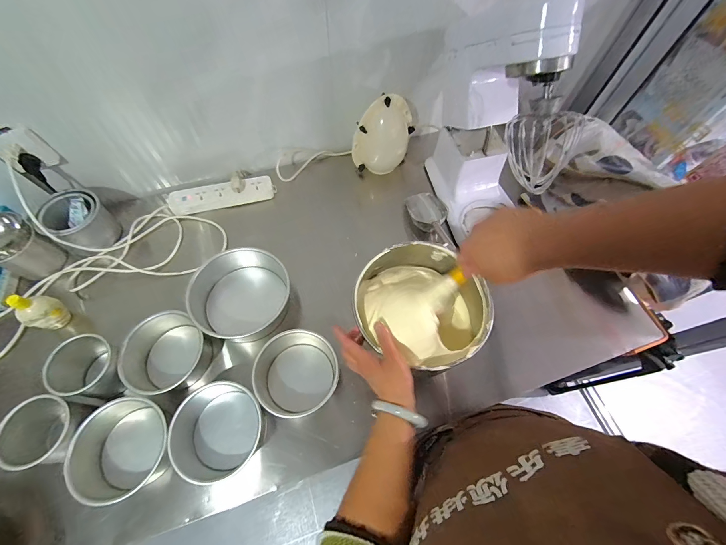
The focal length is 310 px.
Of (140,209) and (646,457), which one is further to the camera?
(140,209)

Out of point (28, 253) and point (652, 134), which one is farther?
point (652, 134)

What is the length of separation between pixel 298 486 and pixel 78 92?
4.306ft

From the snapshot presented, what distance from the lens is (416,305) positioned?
1.598ft

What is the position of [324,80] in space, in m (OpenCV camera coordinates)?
(-0.093, -0.460, 0.747)

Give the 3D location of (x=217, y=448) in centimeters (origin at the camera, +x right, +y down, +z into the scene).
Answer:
(-27.9, 33.7, 59.9)

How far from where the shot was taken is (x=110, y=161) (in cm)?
74.2

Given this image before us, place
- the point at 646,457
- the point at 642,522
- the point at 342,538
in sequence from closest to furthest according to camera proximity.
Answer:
the point at 642,522, the point at 646,457, the point at 342,538

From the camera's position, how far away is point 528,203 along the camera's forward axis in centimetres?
85.3

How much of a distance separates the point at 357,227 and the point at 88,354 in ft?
2.185

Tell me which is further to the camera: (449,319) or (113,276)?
(113,276)

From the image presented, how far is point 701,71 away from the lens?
3.031 ft

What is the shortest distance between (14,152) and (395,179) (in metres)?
0.885

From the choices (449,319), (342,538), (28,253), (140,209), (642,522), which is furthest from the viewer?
(140,209)

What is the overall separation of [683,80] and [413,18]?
2.668ft

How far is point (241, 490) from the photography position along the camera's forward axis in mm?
686

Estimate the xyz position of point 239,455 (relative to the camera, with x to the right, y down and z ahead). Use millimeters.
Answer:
(-241, 358, 610)

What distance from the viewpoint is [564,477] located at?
0.259 meters

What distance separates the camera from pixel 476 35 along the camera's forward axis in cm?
74.3

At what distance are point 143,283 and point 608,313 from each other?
116.2cm

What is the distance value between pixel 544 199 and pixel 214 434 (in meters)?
0.967

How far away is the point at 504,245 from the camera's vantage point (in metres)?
0.338

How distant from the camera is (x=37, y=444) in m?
0.560
